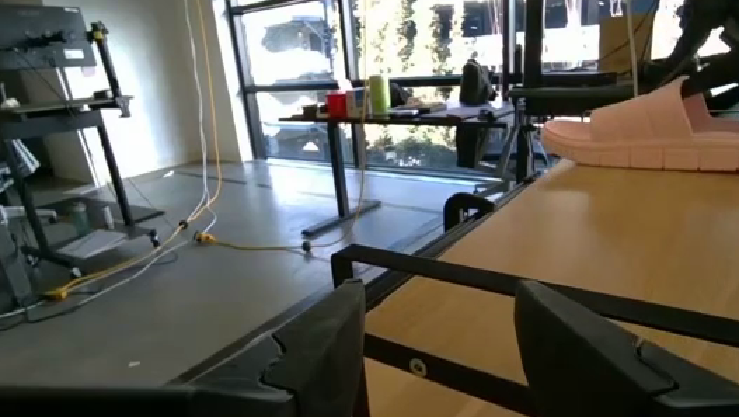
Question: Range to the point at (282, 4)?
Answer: That's 401.2 centimeters.

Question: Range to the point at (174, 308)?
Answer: That's 206.3 centimeters.

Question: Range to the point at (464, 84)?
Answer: That's 255.4 centimeters.

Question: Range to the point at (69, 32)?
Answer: That's 249.1 centimeters.

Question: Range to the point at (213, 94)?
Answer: That's 440.2 centimeters.

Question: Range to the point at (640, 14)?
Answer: That's 99.2 centimeters.

